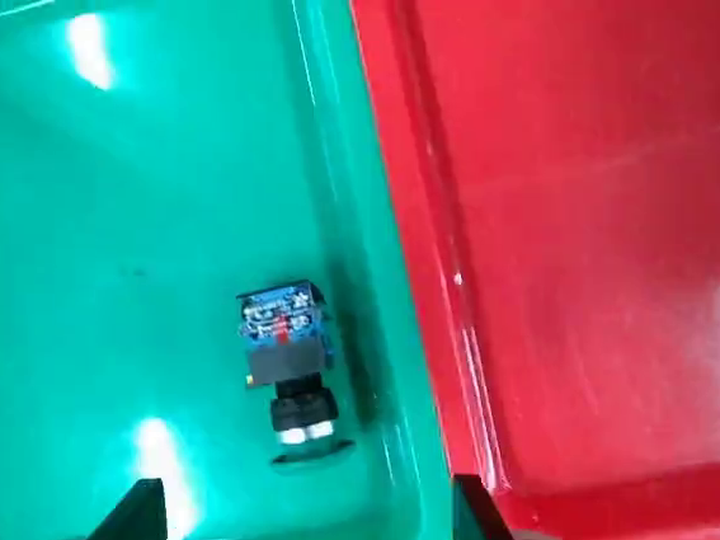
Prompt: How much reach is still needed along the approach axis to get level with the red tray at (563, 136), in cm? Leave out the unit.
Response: 8.6

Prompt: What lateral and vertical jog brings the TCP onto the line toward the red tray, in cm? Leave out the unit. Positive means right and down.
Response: [11.1, -12.5]

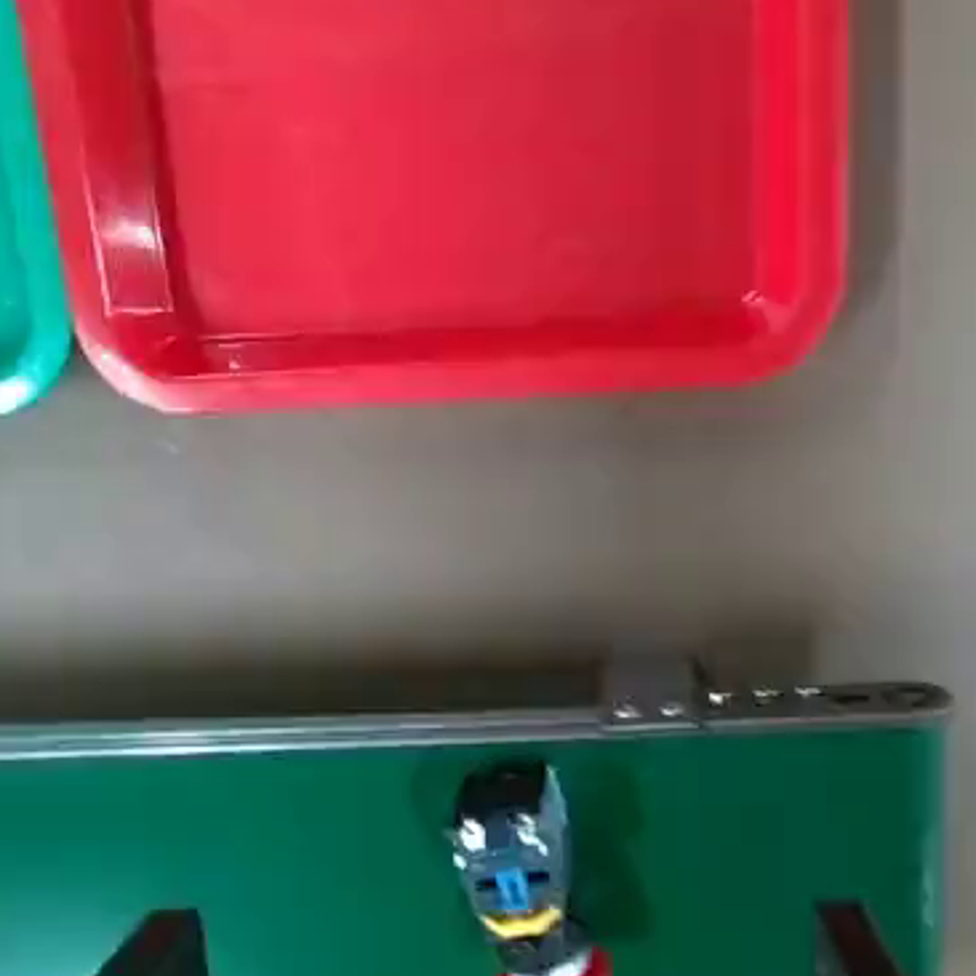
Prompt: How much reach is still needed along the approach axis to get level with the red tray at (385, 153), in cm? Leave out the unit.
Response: 22.6

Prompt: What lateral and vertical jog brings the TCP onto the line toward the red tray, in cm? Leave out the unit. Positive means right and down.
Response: [-5.9, -16.9]

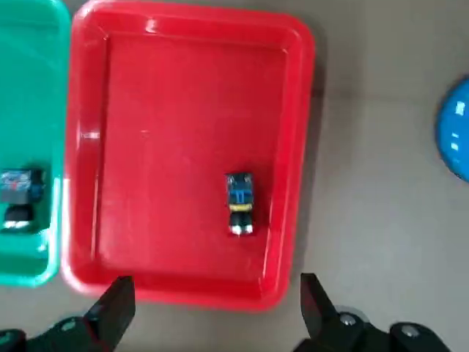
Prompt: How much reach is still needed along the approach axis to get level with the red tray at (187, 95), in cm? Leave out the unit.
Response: 19.7

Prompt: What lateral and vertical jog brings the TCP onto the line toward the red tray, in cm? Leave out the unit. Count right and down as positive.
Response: [-4.9, -13.0]

